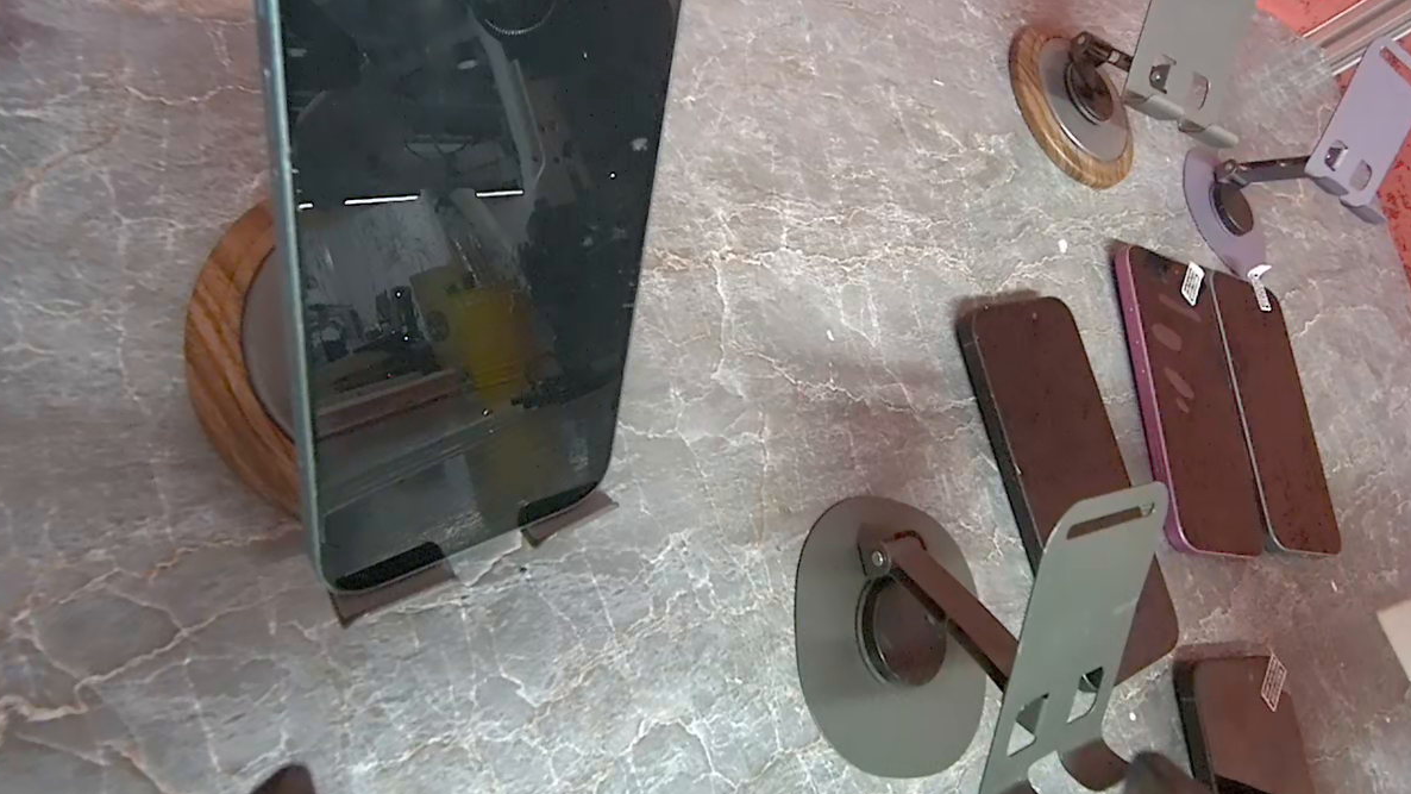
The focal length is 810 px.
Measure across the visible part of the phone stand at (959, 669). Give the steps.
Physical size ≈ 9.2 cm
Edge pixels: (800, 677), (1119, 662)
Size in the image = √((1119 − 800)² + (677 − 662)²) = 319 px
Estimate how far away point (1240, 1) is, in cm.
39.6
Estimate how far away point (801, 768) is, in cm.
23.8
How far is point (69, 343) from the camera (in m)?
0.179
